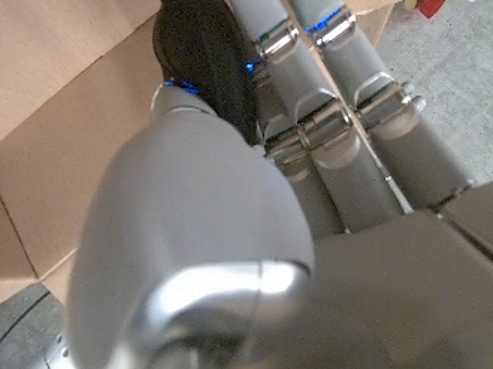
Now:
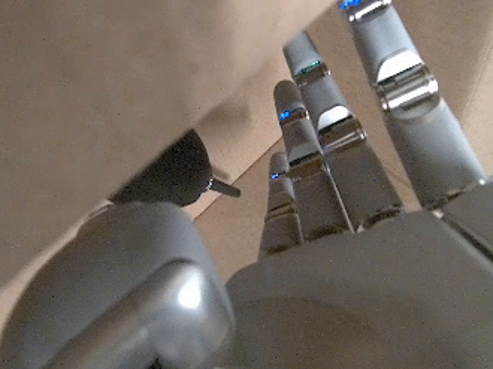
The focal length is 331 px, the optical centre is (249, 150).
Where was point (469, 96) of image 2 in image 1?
out of view
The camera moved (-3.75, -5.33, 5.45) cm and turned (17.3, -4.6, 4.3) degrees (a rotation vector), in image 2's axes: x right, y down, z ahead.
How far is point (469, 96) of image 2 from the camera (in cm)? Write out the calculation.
Match in image 1: out of view, so can't triangulate
Depth by eye: about 16.4 cm
